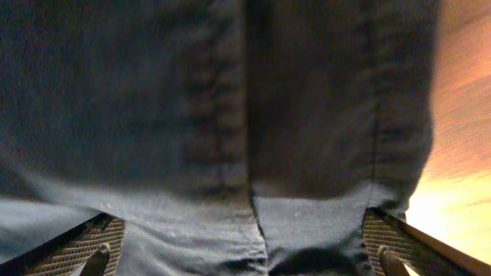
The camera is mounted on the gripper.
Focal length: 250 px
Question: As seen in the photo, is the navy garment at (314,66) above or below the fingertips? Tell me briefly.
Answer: In the photo, the navy garment at (314,66) is above the fingertips.

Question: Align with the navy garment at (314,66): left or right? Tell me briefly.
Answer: Right, that's it.

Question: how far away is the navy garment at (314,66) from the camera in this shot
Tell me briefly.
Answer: 66 mm, roughly.

